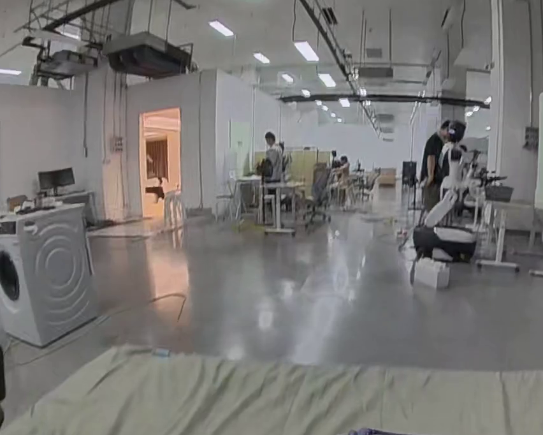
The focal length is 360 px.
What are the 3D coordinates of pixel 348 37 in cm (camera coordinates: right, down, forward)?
(146.0, -398.5, 730.7)

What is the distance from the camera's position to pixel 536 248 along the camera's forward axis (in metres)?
3.98

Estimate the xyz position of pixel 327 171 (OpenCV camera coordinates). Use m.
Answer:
(0.965, -0.822, 6.335)

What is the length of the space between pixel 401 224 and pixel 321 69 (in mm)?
3899

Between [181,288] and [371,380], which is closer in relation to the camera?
[371,380]

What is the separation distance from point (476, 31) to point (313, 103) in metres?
3.52

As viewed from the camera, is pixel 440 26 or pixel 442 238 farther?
pixel 440 26

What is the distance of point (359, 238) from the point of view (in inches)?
192.41

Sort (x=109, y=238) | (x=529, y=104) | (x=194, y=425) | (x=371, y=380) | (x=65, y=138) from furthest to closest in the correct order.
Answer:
(x=65, y=138)
(x=109, y=238)
(x=529, y=104)
(x=371, y=380)
(x=194, y=425)

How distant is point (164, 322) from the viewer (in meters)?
2.55

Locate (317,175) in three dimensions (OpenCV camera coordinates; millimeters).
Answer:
(776, -738, 6243)

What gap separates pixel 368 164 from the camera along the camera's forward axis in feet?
22.79

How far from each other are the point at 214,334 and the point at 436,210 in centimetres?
272.6

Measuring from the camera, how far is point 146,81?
7.25 m

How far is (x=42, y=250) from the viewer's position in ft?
6.92

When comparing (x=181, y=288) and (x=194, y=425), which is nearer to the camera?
(x=194, y=425)

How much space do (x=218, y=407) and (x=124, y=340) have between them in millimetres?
1771

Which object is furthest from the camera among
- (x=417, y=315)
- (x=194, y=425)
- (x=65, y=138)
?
(x=65, y=138)

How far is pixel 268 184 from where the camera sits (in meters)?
5.98

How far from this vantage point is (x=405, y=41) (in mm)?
6938

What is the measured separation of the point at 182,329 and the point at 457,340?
184.0 centimetres

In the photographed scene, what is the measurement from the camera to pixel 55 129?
6555 millimetres

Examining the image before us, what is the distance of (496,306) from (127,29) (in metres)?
7.66
